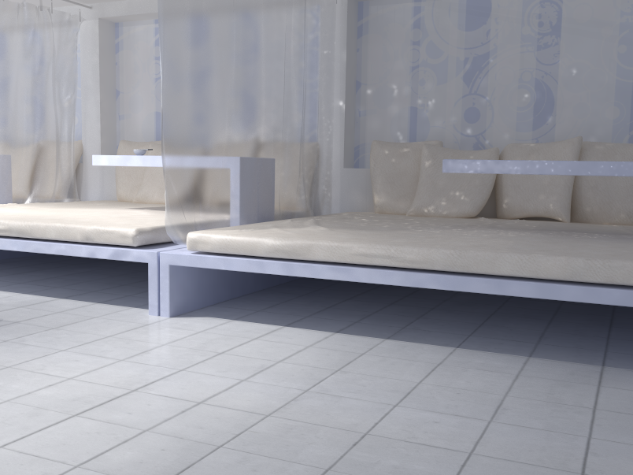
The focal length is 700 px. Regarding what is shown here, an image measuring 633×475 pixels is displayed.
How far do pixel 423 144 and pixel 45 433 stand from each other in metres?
3.33

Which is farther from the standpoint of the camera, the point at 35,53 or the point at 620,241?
the point at 35,53

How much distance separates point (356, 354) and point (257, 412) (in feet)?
2.35

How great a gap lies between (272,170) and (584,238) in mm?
1800

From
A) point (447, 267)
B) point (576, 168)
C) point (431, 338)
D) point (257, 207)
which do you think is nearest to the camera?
point (447, 267)

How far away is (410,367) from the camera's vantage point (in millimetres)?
2460

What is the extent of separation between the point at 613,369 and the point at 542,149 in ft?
6.96

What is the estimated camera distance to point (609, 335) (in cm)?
301

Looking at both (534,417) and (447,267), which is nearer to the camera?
(534,417)

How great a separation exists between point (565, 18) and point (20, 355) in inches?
148

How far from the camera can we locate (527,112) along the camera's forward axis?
460 centimetres

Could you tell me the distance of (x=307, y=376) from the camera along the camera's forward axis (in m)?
2.32

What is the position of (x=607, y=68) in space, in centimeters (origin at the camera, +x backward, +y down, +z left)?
(-438, -105, -181)

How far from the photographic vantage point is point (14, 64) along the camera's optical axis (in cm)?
509

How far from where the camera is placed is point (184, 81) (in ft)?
10.8

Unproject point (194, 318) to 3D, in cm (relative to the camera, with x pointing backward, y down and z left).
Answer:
(-319, 37, 56)

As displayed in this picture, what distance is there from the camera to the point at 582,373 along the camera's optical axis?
2427 mm

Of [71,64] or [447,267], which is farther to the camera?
[71,64]

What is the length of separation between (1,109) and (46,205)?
0.85 m

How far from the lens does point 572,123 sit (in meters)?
4.49

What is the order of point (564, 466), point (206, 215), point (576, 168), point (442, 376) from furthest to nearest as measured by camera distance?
1. point (206, 215)
2. point (576, 168)
3. point (442, 376)
4. point (564, 466)

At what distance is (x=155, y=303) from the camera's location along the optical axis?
127 inches

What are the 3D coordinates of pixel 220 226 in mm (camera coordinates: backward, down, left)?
(-3703, -58, 507)
